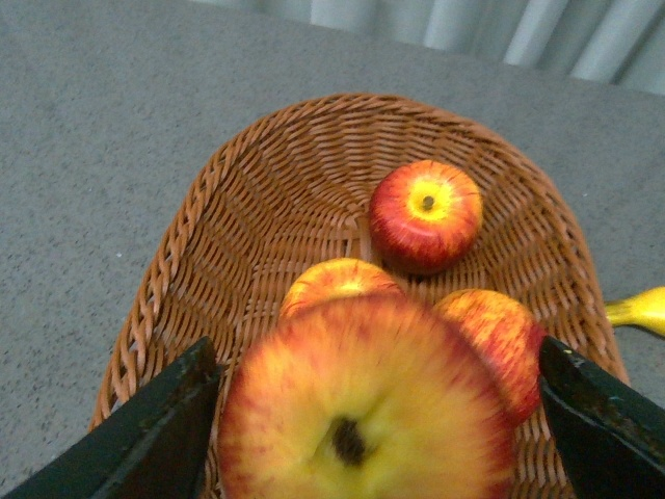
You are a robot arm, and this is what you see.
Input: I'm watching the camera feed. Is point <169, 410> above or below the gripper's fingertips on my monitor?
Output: Below.
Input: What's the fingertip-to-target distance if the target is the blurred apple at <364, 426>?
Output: 0.9 inches.
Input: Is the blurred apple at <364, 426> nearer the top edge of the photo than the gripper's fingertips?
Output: No.
